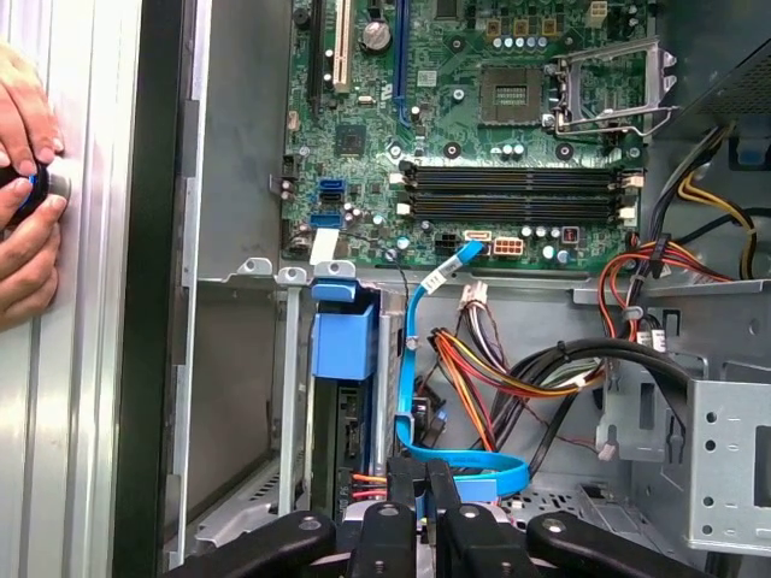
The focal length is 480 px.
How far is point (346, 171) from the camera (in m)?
0.341
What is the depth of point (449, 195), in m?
0.326
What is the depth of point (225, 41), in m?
0.263
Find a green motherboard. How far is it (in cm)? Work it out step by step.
Position in the image: (424, 143)
Opposite edges: (287, 129), (640, 136)
Size in the image = sqrt((640 - 287)^2 + (136 - 129)^2) = 353 px
Actual size: about 24.2 cm
Depth = focal length * actual size / size in the image = 480 * 24.2 / 353 = 32.9 cm
